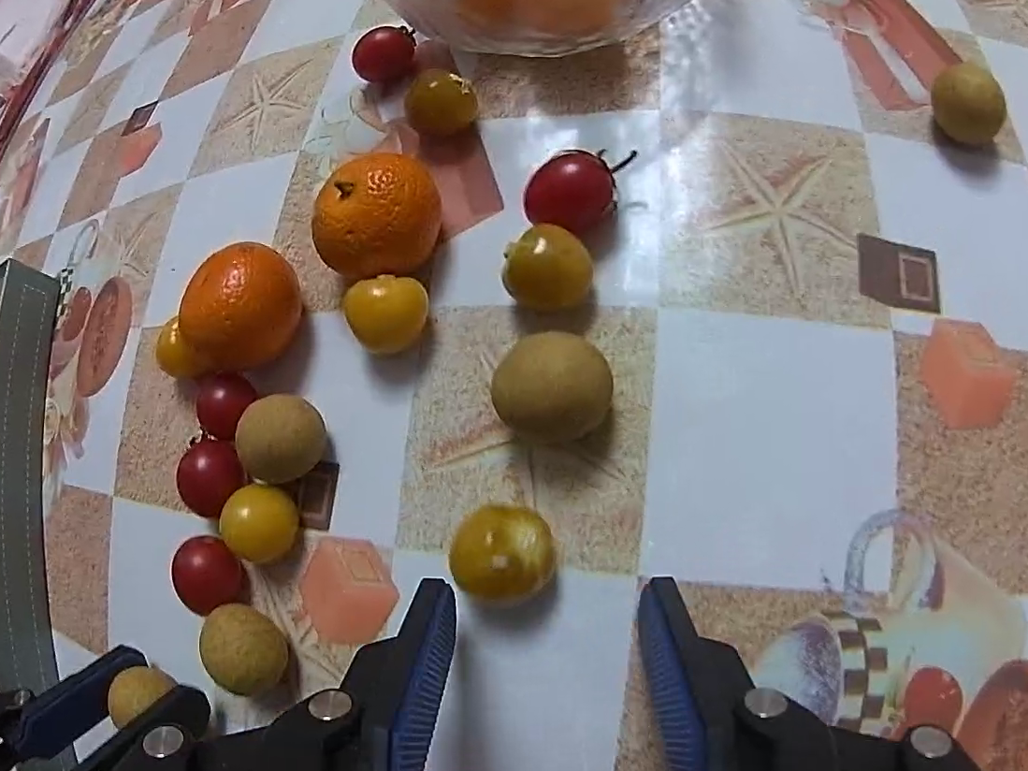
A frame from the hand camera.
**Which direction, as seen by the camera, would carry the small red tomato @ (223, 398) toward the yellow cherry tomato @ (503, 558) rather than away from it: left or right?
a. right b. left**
a

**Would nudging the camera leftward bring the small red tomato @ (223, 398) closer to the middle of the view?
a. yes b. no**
a

